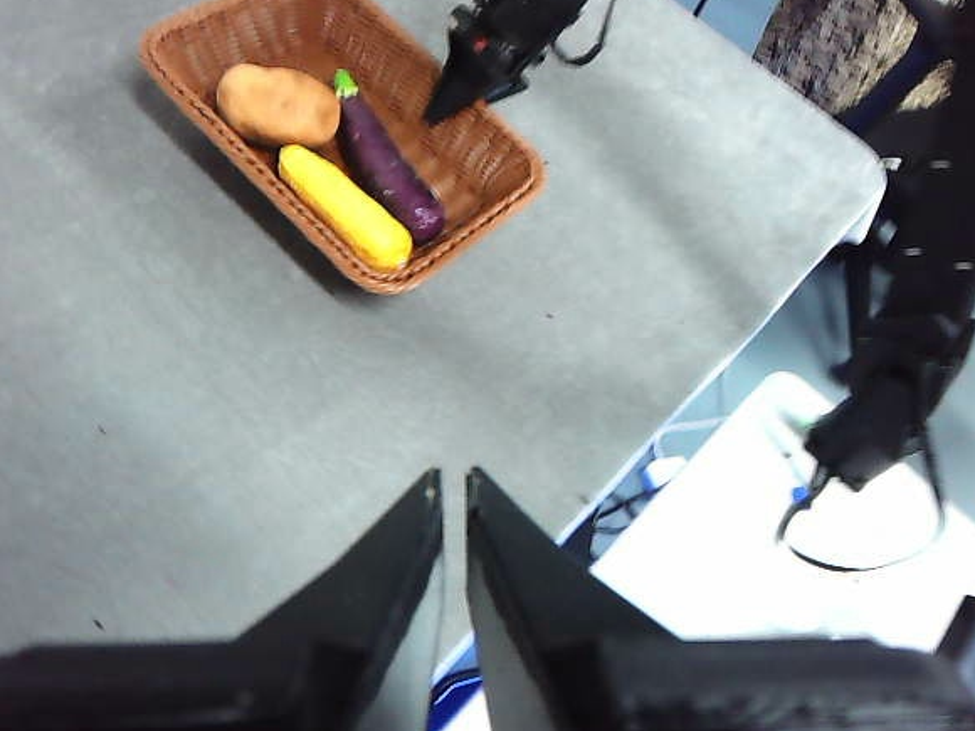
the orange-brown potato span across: 6.4 cm
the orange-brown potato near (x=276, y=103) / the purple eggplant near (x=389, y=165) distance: 10.4 cm
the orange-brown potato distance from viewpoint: 61.6 cm
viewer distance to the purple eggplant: 61.3 cm
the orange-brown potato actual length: 9.8 cm
